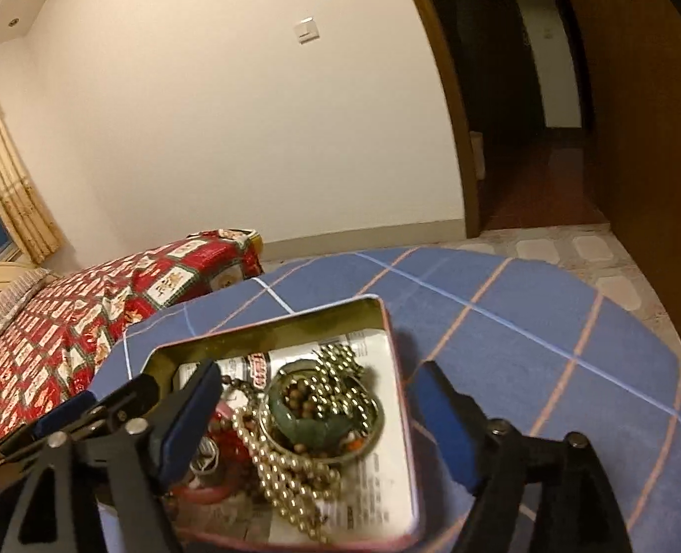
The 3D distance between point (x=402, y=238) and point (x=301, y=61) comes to 36.0 in.
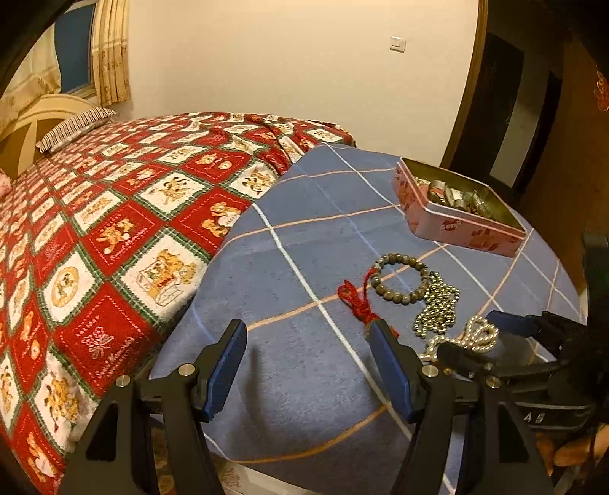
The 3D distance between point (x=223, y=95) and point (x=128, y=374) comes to 73.9 in.
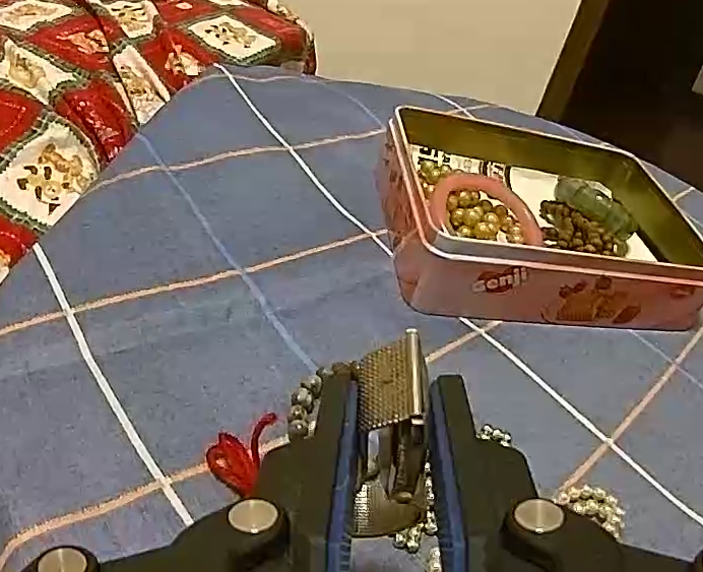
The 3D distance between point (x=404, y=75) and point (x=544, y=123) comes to 41.9 in.
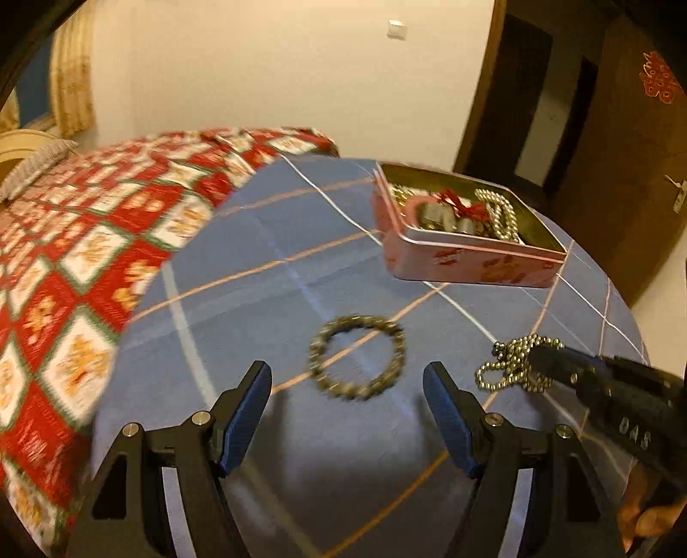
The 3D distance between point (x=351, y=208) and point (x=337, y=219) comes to 1.2 in.
